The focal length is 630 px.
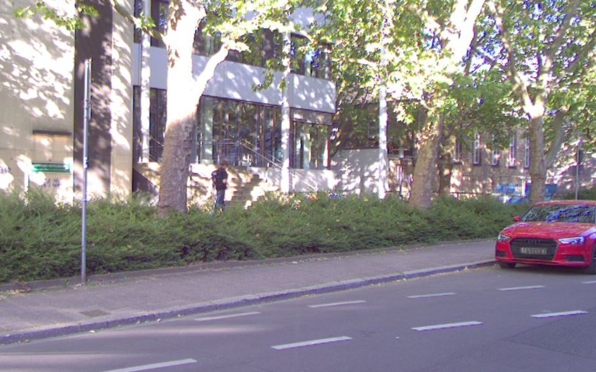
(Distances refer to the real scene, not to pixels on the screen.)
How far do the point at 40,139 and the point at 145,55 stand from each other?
18.0 ft

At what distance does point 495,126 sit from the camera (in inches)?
1981

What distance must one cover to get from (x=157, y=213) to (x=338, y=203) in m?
6.32

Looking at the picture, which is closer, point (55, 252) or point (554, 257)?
point (55, 252)

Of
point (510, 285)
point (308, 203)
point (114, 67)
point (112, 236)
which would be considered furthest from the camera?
point (114, 67)

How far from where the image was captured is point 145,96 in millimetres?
20861

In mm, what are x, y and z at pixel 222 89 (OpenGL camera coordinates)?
(-3521, 4320, -29060)

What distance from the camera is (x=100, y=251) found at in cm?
924

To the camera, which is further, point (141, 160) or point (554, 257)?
point (141, 160)

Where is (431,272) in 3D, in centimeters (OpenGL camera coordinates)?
(248, -160, -1287)

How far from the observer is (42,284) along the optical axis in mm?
8423

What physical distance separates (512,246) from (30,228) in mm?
9580

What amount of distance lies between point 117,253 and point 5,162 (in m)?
8.29

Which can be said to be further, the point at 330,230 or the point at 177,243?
the point at 330,230

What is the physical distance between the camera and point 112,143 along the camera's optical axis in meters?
18.7

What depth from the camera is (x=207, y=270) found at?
1062cm

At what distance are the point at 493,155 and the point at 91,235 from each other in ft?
172

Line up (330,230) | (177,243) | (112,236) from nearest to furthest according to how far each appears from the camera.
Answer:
1. (112,236)
2. (177,243)
3. (330,230)

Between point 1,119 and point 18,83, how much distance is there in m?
1.09

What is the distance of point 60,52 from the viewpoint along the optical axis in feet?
56.5

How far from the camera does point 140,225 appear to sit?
406 inches

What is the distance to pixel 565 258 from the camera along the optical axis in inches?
519

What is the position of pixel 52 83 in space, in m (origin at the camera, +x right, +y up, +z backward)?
(-6.97, 2.83, -17.03)
